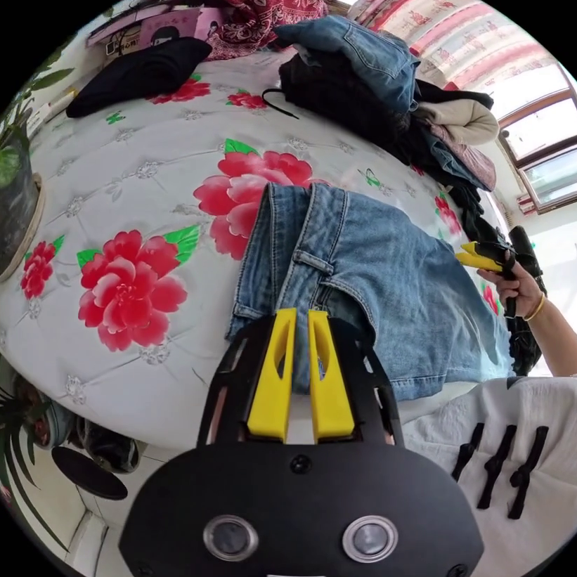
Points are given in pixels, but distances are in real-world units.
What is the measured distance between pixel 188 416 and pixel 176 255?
0.550ft

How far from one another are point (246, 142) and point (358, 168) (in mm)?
216

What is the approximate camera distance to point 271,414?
0.200 feet

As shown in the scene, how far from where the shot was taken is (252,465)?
0.04 meters

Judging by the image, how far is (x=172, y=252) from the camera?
0.647 ft

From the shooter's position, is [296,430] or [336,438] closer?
[336,438]

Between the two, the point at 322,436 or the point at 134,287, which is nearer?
the point at 322,436

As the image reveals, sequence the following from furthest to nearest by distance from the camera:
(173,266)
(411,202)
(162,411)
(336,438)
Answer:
(411,202)
(173,266)
(162,411)
(336,438)

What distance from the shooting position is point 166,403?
15.3cm

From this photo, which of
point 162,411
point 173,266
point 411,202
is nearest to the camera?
point 162,411

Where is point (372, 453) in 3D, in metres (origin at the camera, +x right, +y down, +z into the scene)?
(0.024, 0.048, 0.041)

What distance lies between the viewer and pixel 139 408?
14.2cm

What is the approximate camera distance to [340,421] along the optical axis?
57 mm

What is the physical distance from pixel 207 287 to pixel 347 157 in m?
0.36

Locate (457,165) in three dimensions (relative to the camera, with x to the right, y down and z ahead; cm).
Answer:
(49.0, -39.2, 39.4)

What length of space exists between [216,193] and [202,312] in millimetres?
148

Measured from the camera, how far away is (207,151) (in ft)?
0.78

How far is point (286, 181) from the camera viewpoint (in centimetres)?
26.7

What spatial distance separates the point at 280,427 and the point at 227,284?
17.1 cm

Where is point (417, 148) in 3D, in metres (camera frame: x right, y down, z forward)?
(0.356, -0.416, 0.415)

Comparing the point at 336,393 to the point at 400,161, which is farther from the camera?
the point at 400,161

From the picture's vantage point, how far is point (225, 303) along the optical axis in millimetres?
202

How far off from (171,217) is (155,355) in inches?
6.04
